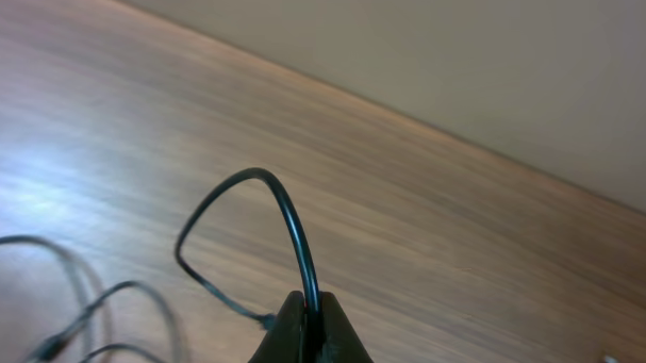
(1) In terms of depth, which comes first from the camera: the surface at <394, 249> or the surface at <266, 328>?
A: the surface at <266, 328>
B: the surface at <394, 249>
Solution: A
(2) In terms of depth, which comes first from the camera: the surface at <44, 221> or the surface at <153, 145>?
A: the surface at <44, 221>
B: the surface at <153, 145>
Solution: A
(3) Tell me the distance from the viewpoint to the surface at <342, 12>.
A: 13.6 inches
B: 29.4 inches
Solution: A
